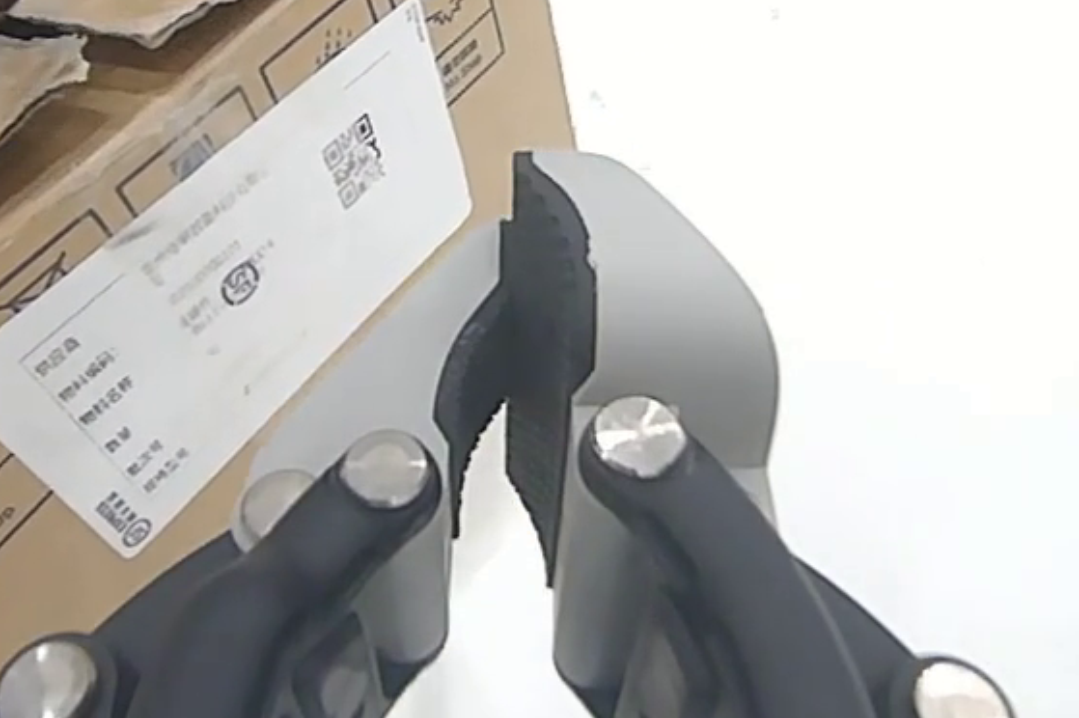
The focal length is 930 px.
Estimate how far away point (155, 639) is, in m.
0.076
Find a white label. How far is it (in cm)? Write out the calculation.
Pixel: (141, 377)
Edges: (34, 472), (439, 74)
Span in the image = √((439 - 34)² + (472 - 74)²) = 568 px
Physical span ≈ 12.6 cm
Distance from the camera = focal length × physical span / span in the image = 930 × 12.6 / 568 = 20.6 cm
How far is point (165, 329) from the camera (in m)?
0.195
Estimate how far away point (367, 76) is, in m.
0.217
